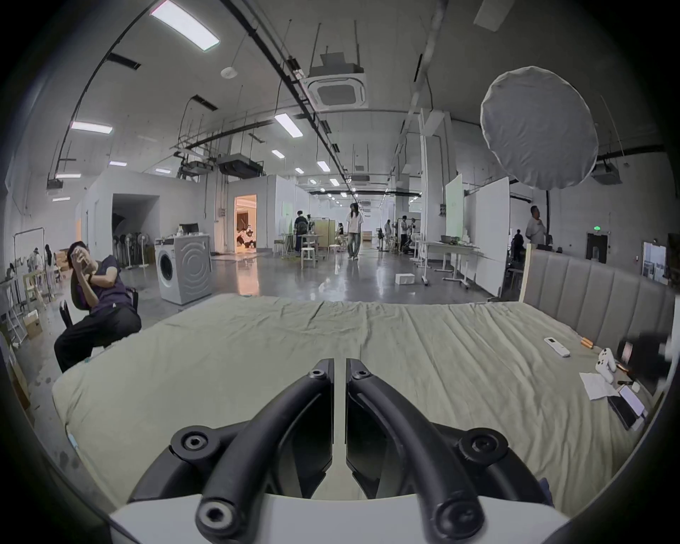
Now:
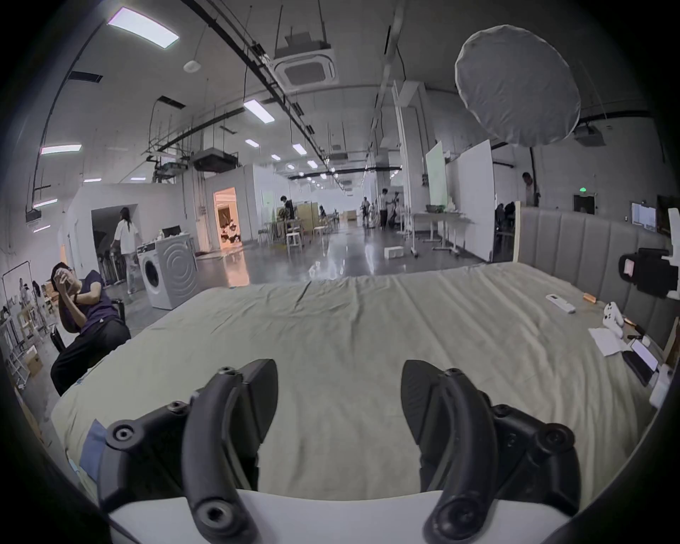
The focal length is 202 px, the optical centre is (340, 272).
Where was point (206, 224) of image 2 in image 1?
[224, 226]
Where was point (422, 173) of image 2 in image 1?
[441, 203]
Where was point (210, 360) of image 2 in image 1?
[224, 366]
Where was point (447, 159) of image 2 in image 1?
[466, 192]
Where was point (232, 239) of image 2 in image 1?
[247, 244]
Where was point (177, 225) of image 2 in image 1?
[195, 223]
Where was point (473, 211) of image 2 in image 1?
[486, 246]
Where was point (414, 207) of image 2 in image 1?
[430, 236]
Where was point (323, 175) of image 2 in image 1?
[343, 194]
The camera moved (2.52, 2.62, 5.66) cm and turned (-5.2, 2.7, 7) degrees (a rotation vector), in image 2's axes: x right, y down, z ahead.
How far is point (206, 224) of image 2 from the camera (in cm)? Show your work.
Same point in image 1: (224, 226)
Lens distortion: too large to triangulate
Depth: about 638.5 cm
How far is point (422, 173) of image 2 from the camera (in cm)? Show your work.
Same point in image 1: (441, 203)
Lens distortion: too large to triangulate
Depth: about 514.5 cm
